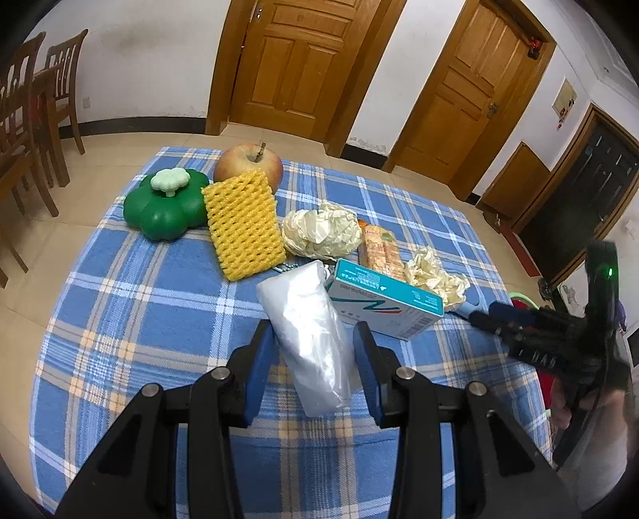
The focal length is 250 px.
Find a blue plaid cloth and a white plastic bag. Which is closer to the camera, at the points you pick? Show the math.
Blue plaid cloth: pixel (143, 310), depth: about 14.5 cm
White plastic bag: pixel (296, 302), depth: about 10.8 cm
Depths: 10.8 < 14.5
Closer to the camera: white plastic bag
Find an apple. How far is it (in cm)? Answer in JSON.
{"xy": [243, 157], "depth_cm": 20.6}
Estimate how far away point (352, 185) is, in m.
0.342
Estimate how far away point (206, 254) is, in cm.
19.5
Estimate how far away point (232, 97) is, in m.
1.448
